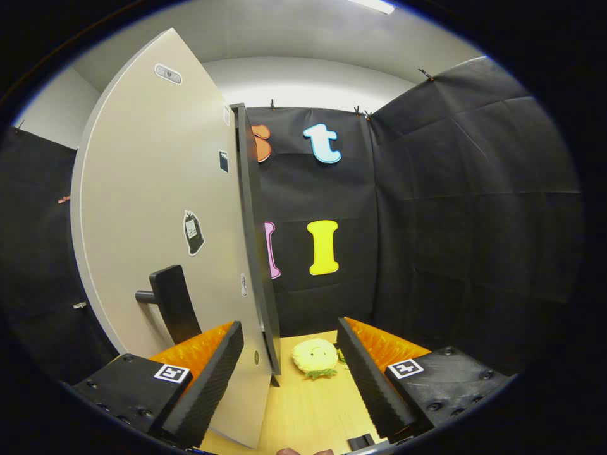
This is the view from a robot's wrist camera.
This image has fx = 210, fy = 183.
Q1. In the actual world, pixel x=337, y=210 is how far from pixel x=360, y=270 in cm? A rough figure will do.
A1. about 43 cm

Q2. Distance between pixel x=331, y=220 and pixel x=310, y=193 please
(in cm) A rough figure will do.
A2. about 21 cm

Q3. I want to know how far pixel x=316, y=197 is from the camera. (in cm) A rough figure will do.
A3. about 112 cm

